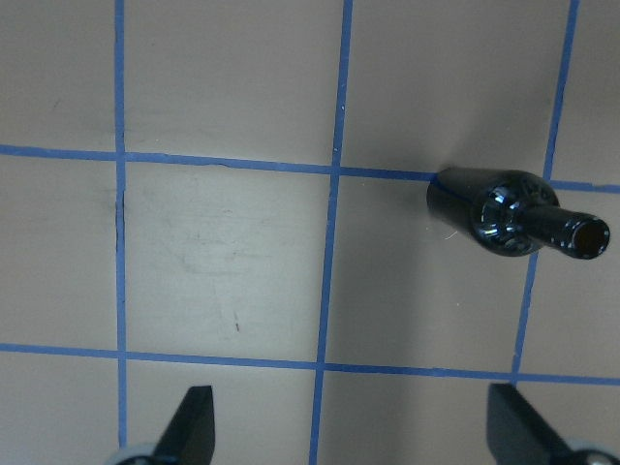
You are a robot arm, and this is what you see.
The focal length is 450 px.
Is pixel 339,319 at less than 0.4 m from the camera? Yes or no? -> No
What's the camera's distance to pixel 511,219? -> Approx. 0.345 m
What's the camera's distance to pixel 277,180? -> Approx. 0.509 m
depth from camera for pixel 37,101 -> Approx. 0.489 m
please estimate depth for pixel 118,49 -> Approx. 0.481 m
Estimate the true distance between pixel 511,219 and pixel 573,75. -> Approx. 0.258 m
